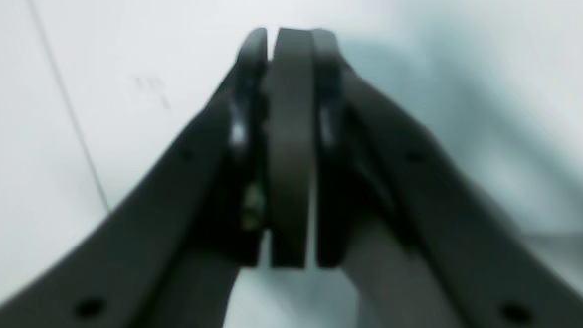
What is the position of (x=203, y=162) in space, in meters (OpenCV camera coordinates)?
(-0.013, 0.000, 0.083)

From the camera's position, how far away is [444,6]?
0.168 meters

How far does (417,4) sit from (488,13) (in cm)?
2.2

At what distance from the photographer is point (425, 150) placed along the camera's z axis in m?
0.085

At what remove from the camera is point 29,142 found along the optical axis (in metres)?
0.210

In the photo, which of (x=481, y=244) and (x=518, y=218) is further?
(x=518, y=218)

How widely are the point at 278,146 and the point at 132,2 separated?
0.131 m

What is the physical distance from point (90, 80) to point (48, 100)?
20 millimetres

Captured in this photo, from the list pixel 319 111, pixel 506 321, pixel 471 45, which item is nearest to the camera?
pixel 506 321

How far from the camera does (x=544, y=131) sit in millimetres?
165

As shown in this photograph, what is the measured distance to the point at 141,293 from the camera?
0.062m

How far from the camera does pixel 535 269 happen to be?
6.6cm

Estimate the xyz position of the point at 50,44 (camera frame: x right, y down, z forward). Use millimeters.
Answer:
(-91, -45, 203)

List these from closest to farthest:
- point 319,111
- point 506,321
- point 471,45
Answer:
point 506,321
point 319,111
point 471,45

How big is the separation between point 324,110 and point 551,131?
10.2cm

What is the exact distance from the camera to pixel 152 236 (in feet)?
0.231

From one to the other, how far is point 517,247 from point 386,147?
0.025 m

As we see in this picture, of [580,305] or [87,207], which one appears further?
[87,207]

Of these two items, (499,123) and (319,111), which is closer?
(319,111)

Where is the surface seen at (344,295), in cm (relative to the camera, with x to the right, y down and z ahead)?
(1.8, 4.3, 18.5)

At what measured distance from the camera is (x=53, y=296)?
0.061 m

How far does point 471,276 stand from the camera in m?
0.064

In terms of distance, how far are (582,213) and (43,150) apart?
0.188 m
